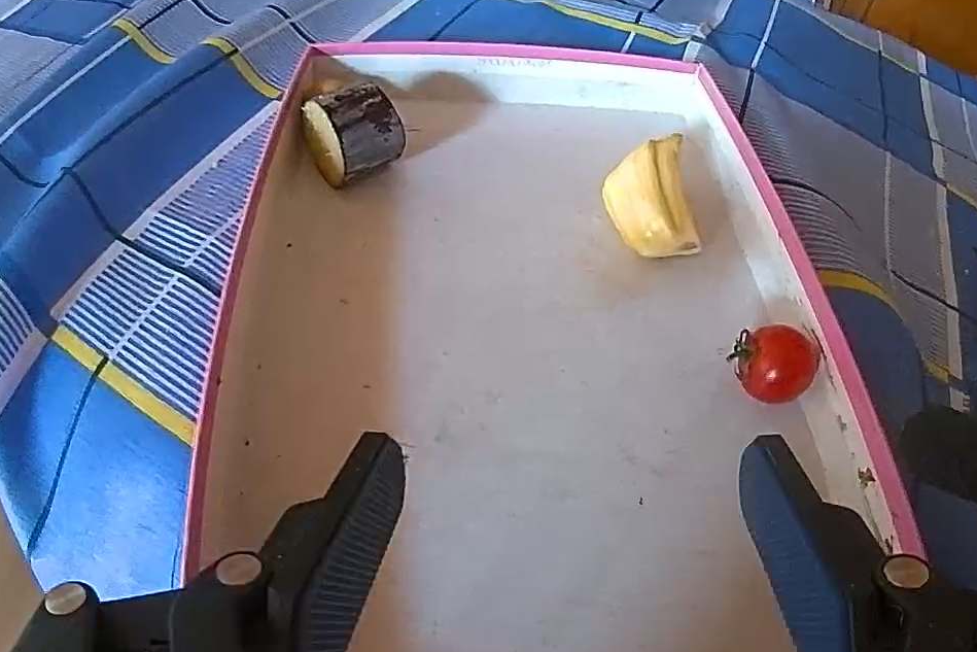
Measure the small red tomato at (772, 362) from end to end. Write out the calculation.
Physical size ≈ 2.6 cm
Opposite edges: (755, 397), (791, 326)
Size in pixels = √((791 - 755)² + (397 - 326)²) = 80 px
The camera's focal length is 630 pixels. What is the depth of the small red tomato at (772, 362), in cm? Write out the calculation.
Depth = focal length · physical size / size in pixels = 630 · 2.6 / 80 = 20.5 cm
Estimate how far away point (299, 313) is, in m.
0.197
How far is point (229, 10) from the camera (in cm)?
32.2
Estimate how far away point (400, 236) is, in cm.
22.7
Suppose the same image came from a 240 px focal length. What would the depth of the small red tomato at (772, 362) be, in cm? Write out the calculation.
Depth = focal length · physical size / size in pixels = 240 · 2.6 / 80 = 7.8 cm
